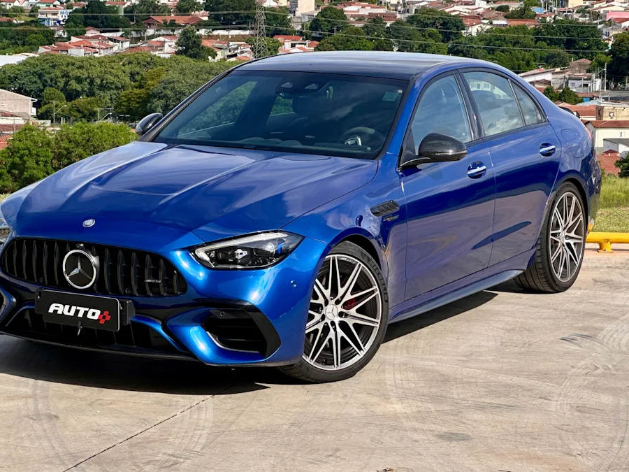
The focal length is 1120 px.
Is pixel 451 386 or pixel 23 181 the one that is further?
pixel 23 181

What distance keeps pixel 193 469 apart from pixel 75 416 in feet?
2.63

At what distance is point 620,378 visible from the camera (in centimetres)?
539

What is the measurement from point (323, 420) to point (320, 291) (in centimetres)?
63

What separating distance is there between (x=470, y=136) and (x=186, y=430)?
8.47 feet

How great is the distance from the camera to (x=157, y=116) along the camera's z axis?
21.9 feet

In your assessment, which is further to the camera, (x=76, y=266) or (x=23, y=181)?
(x=23, y=181)

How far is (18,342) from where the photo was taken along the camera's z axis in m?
5.79

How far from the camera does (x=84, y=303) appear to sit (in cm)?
480

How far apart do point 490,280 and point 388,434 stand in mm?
2188

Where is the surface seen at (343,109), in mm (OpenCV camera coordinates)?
(153, -667, 5925)

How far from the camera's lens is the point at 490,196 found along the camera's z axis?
6190 mm

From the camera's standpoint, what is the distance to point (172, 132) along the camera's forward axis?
6242 millimetres

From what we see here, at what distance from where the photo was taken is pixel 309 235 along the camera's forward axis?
488cm

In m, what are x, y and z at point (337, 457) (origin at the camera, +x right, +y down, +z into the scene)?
(0.08, 0.83, 4.19)

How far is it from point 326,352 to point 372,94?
1555 mm

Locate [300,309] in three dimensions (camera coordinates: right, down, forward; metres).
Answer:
(-0.06, 0.32, 4.84)

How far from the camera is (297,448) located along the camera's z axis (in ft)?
14.1

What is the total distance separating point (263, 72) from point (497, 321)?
1975mm

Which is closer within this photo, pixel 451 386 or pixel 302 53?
pixel 451 386

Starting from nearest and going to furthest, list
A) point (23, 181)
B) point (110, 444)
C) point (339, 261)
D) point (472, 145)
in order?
point (110, 444) < point (339, 261) < point (472, 145) < point (23, 181)

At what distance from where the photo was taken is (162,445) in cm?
429

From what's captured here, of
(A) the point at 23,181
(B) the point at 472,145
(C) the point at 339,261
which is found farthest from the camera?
(A) the point at 23,181
